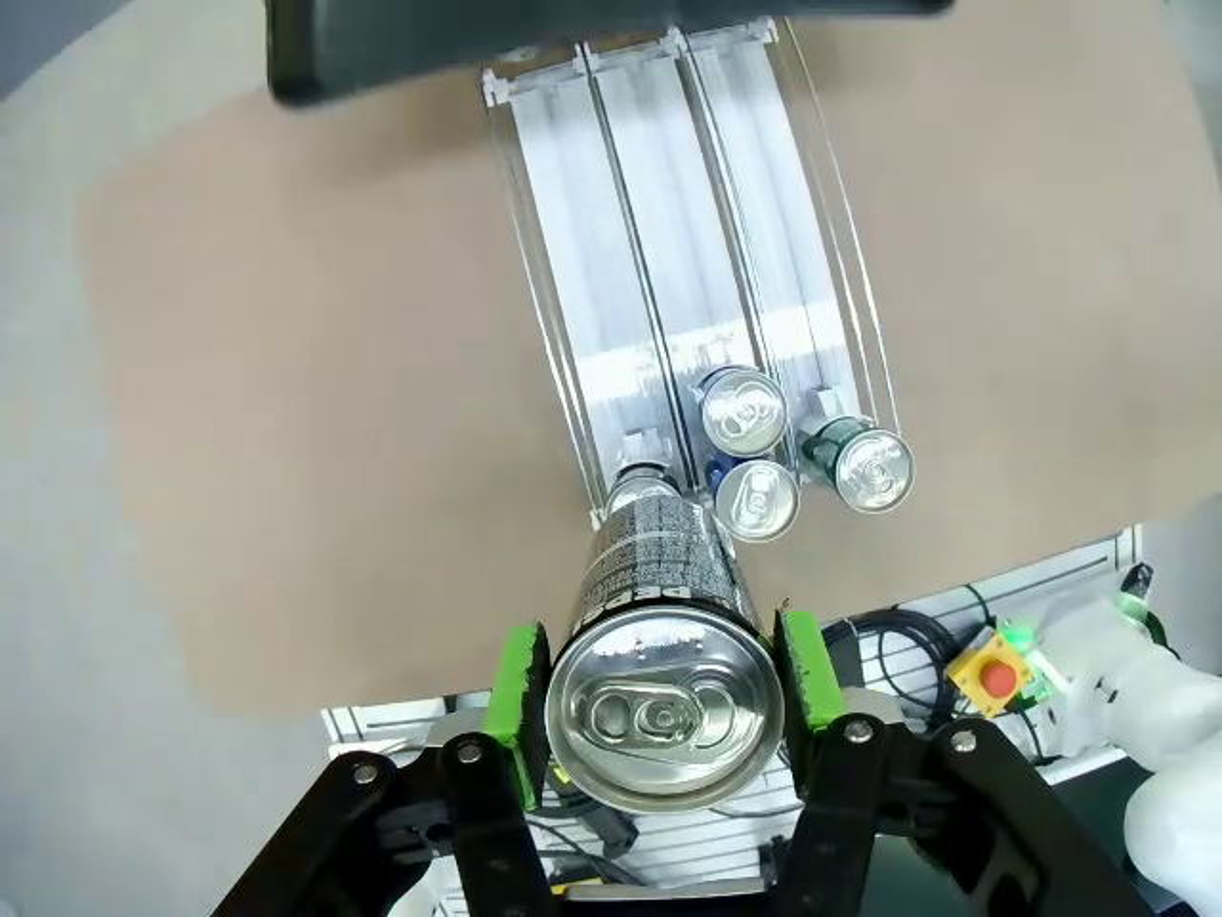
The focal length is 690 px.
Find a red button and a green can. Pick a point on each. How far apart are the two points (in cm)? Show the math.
Red button: at (999, 679), depth ≈ 61.5 cm
Green can: at (860, 457), depth ≈ 40.3 cm
Offset in the image plane ≈ 33.6 cm
Depth offset = 61.5 - 40.3 = 21.2 cm
Distance = √(offset in the image plane² + depth offset²) = √(33.6² + 21.2²) = 39.7 cm
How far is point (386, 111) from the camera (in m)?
0.517
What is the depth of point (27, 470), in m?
1.558
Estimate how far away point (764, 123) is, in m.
0.497
